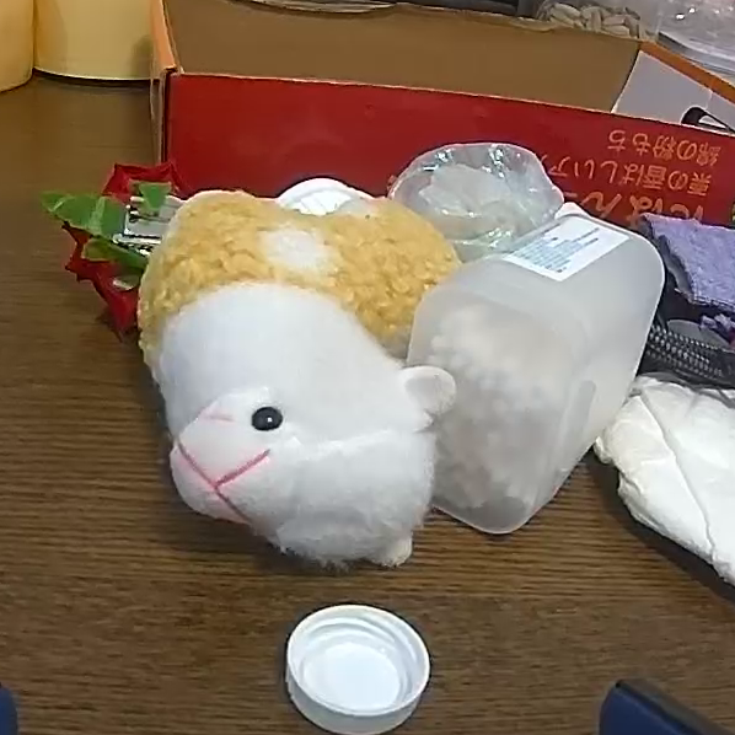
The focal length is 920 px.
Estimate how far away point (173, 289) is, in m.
0.234
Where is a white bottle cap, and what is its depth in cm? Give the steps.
Pixel: (360, 664)
Endpoints: (286, 671), (429, 671)
Span in pixels = 429 - 286 = 143 px
True span ≈ 3.0 cm
Depth = focal length * true span / span in pixels = 920 * 3.0 / 143 = 19.3 cm
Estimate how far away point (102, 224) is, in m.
0.286
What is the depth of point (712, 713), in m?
0.195
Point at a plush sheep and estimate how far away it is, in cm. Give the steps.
Pixel: (271, 315)
Endpoints: (152, 372), (453, 384)
Span in pixels = sqrt((453 - 152)^2 + (384 - 372)^2) = 301 px
True span ≈ 7.3 cm
Depth = focal length * true span / span in pixels = 920 * 7.3 / 301 = 22.3 cm
